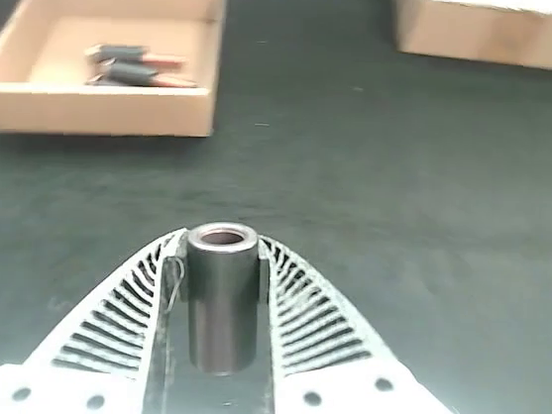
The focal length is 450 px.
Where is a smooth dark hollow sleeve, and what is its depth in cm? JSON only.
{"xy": [220, 310], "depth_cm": 12.1}
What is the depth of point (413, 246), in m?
0.275
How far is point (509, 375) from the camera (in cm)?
22.8
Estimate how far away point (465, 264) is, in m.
0.267
